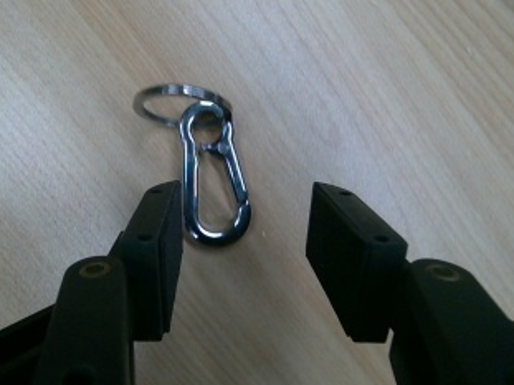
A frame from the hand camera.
Determine the length of the carabiner near (220, 147).
1: 106 millimetres
2: 49 millimetres
Answer: 2
How wide must the gripper open to fit around the carabiner near (220, 147)?
1: 35 millimetres
2: 20 millimetres
Answer: 2
The carabiner near (220, 147) is how far from the camera?
1: 14 millimetres
2: 29 millimetres
3: 60 millimetres
4: 123 millimetres
Answer: 4
